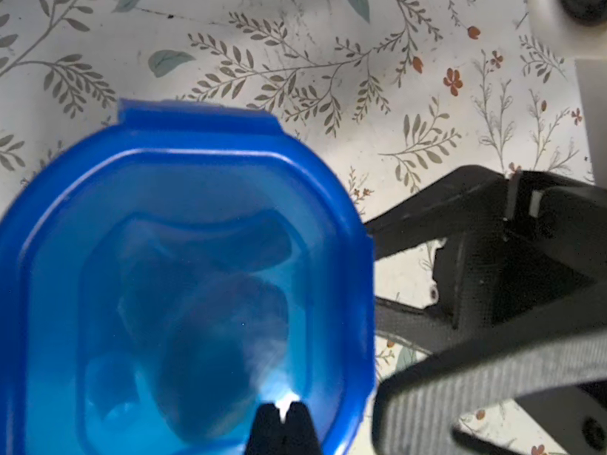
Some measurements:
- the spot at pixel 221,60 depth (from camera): 24.6 centimeters
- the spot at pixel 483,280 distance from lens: 16.0 centimeters
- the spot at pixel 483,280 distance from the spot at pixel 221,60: 16.1 centimeters
